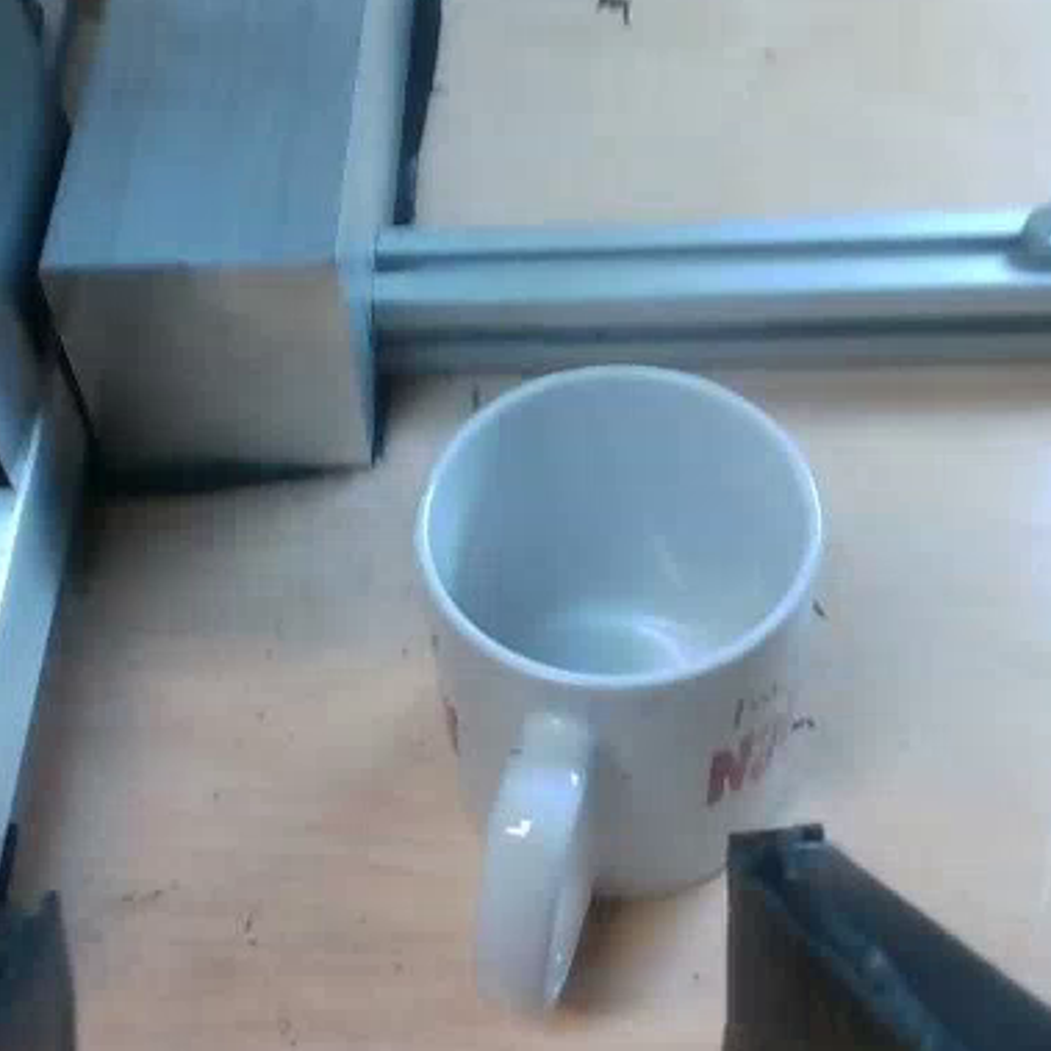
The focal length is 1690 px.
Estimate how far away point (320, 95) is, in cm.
44.9
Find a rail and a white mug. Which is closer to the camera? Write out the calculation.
Rail: at (766, 275), depth ≈ 45.9 cm
White mug: at (628, 608), depth ≈ 40.6 cm
Depths: 40.6 < 45.9
Answer: white mug
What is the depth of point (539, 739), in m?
0.328
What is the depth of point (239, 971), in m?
0.397
